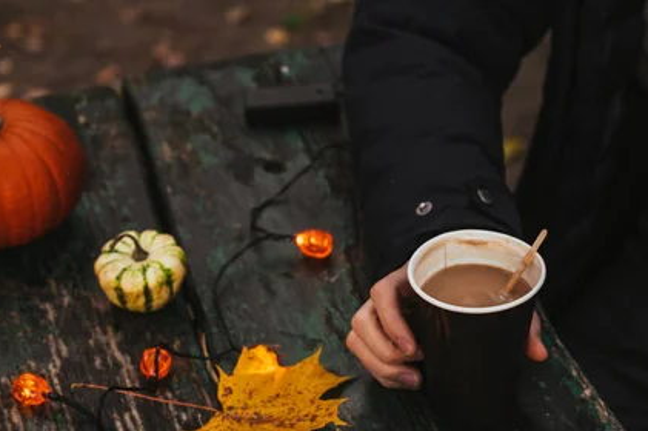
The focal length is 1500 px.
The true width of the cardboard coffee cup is 8.0cm.
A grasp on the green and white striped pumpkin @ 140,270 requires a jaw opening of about 6.9cm.
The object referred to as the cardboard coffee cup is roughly 13.5cm long.
